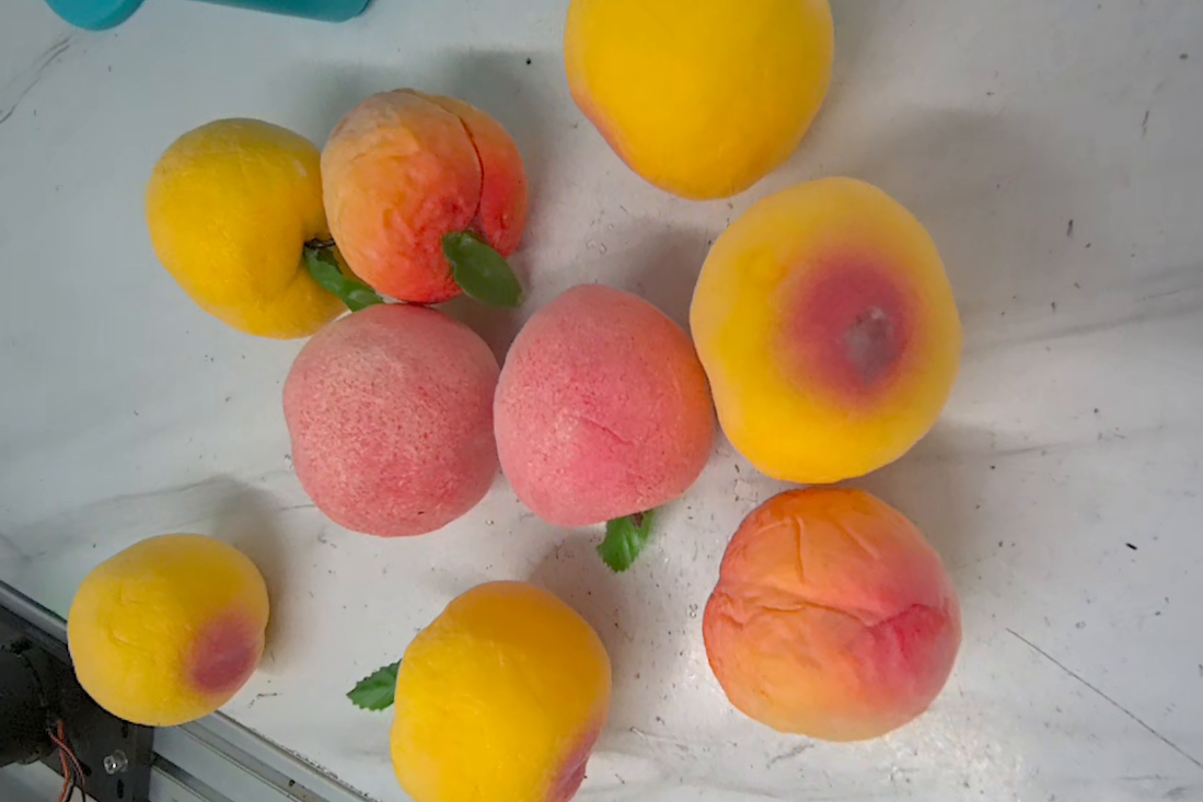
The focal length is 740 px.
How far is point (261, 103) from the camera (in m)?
0.347
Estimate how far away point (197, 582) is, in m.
0.324
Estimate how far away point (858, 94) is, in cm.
23.9
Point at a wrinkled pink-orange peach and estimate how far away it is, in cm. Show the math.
Position in the image: (604, 421)
Endpoints: (567, 291), (629, 515)
Span in the image = √((629 − 567)² + (515 − 291)²) = 232 px
Actual span ≈ 6.7 cm
Depth = focal length × actual span ÷ span in the image = 740 × 6.7 ÷ 232 = 21.4 cm
